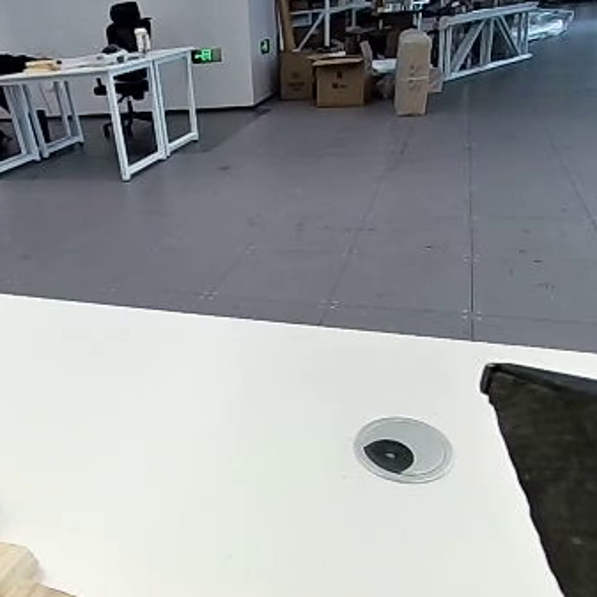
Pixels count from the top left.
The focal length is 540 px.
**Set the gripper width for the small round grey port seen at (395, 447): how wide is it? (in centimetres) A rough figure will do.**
Somewhere near 6 centimetres.

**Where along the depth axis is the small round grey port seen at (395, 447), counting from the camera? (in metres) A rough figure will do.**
About 0.34 metres from the camera.

